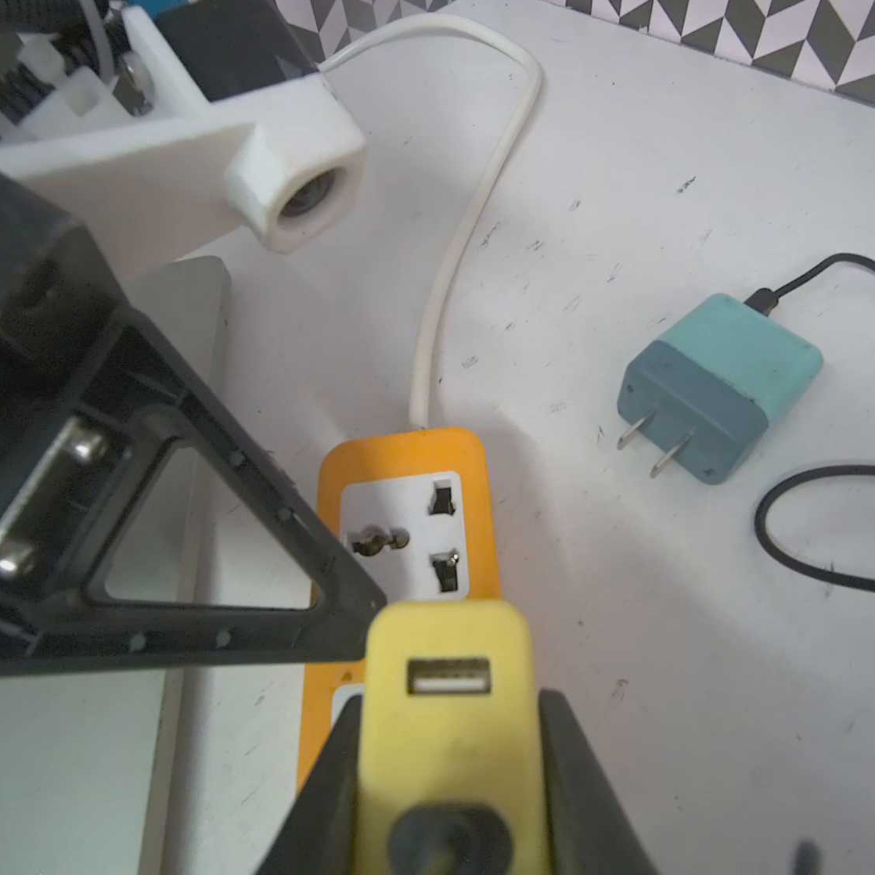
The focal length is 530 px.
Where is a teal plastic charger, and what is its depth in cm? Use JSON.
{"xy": [716, 380], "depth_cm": 16.4}
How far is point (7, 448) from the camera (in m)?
0.088
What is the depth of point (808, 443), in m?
0.181
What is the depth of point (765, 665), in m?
0.146
